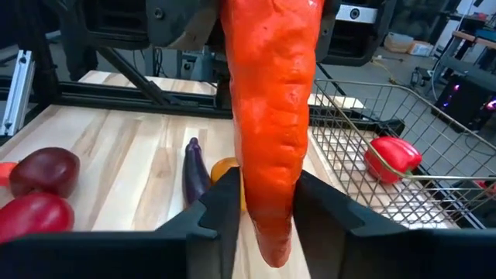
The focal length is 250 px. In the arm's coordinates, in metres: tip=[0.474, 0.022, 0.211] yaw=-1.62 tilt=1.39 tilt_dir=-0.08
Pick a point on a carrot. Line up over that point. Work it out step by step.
Carrot: at (271, 27)
Going straight down, the gripper lands at: (271, 180)
Error right in the picture ≈ -0.013 m
Error up in the picture ≈ -0.005 m (measured in the arm's xy plane; from this camera angle, the point appears above the landing spot)
Picture right, in the arm's axes = (cos(yaw), sin(yaw)) = (cos(-1.62), sin(-1.62)) = (-0.049, -0.999)
Picture up, in the arm's axes = (-sin(yaw), cos(yaw)) = (0.999, -0.049)
Move = error right × picture right + error up × picture up = -0.013 × (-0.049, -0.999) + (-0.005) × (0.999, -0.049) = (-0.004, 0.013) m
New position = tip + move = (0.474, 0.022) + (-0.004, 0.013) = (0.470, 0.035) m
Length of the move = √((-0.004)² + 0.013²) = 0.014 m
Already lined up (within 0.02 m)? 0.014 < 0.02, so yes
